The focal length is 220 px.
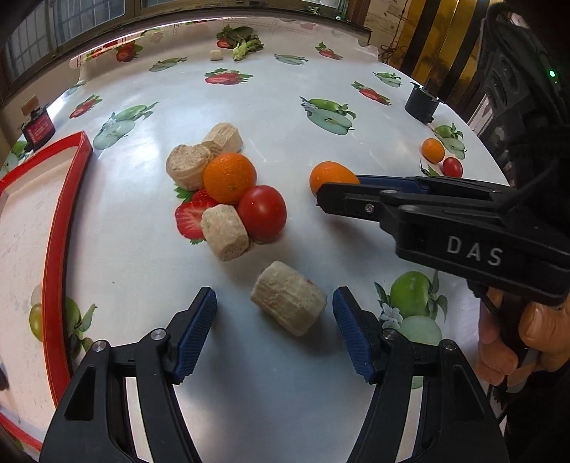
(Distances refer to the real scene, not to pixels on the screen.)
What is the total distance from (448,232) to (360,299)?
0.317 ft

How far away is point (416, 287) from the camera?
14.3 centimetres

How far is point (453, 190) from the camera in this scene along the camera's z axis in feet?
0.343

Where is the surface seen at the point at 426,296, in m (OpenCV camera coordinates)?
(0.122, 0.050, 0.140)

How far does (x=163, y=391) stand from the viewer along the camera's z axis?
47 mm

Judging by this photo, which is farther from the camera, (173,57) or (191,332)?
(173,57)

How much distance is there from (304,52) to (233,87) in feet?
1.081

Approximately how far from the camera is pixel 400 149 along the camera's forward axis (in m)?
0.234

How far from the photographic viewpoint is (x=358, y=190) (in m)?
0.108

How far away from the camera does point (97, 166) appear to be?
6.44 inches

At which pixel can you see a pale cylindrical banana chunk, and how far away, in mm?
[289,303], 104 mm

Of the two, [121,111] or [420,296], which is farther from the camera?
[121,111]

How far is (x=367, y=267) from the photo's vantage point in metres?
0.147

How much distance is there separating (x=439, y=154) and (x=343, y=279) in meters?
0.235

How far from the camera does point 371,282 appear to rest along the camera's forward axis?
0.463 ft

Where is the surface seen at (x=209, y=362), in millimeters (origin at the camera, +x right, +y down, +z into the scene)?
(-36, 72, 105)

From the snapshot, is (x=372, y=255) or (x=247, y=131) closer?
(x=372, y=255)

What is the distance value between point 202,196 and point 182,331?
10.8cm
